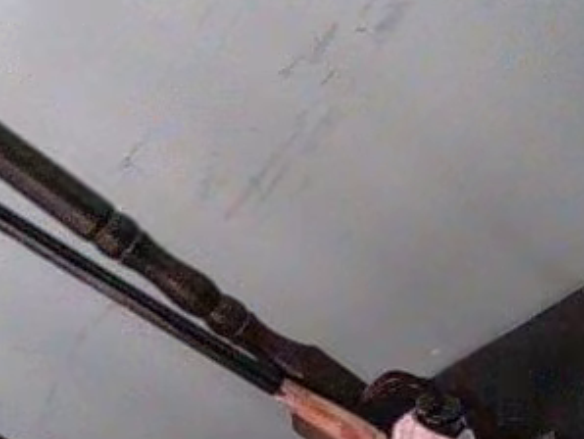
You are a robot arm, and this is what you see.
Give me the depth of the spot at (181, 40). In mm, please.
Looks like 377 millimetres.

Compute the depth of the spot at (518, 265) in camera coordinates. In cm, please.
39.8 centimetres or so.

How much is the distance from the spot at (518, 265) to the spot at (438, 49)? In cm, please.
Roughly 12.6 centimetres in a straight line.

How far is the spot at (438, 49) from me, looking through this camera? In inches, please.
Estimated at 13.4 inches.

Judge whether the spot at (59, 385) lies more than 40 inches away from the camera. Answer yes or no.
no

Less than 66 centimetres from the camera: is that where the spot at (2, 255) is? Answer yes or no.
yes

